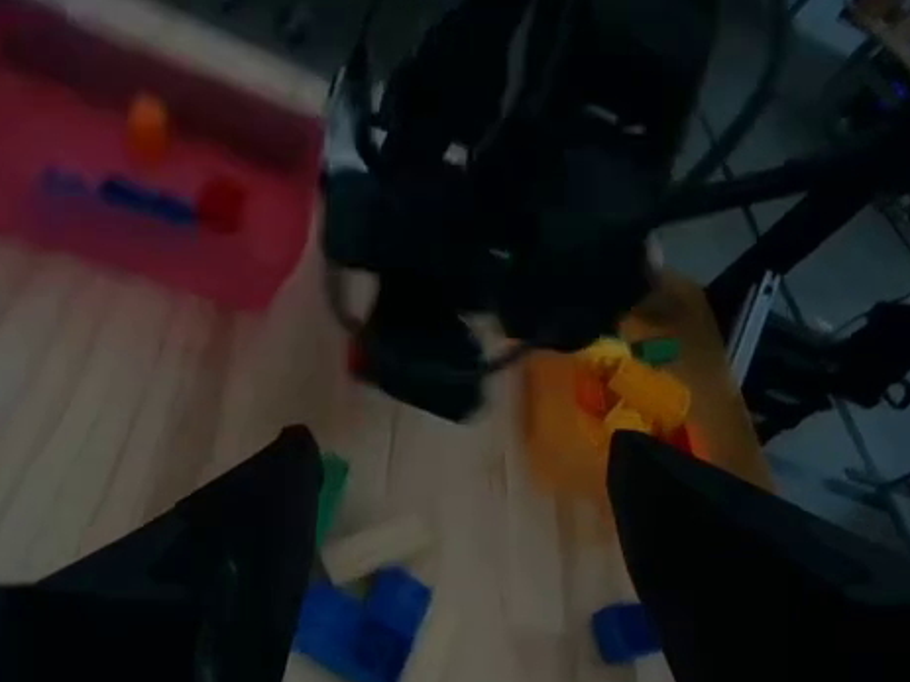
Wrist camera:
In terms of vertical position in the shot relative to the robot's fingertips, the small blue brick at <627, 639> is further down.
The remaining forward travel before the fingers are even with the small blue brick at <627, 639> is 21.9 cm.
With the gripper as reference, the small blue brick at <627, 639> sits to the right.
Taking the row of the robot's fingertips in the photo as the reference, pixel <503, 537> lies below it.
